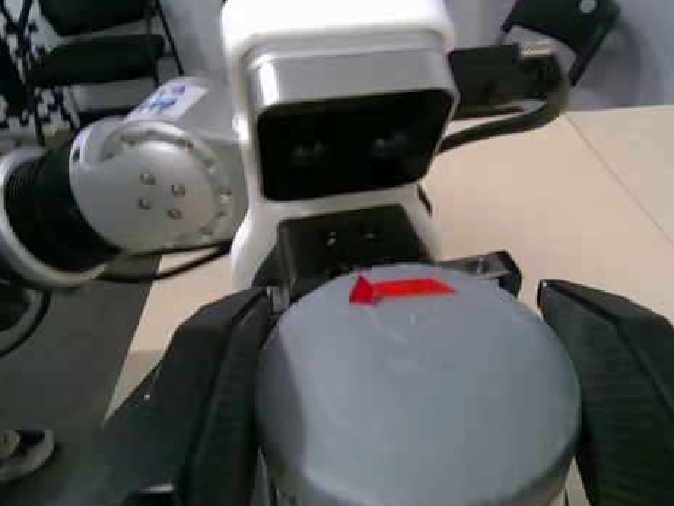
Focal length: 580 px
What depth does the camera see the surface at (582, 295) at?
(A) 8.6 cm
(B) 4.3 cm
A
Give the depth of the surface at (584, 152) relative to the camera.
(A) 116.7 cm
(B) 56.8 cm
B
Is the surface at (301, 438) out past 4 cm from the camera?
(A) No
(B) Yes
B
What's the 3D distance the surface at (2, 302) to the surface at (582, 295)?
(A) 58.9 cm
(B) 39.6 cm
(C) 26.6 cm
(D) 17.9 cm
C
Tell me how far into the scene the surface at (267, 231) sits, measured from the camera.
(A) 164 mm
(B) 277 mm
A
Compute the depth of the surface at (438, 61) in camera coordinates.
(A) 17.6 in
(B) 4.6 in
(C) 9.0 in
B
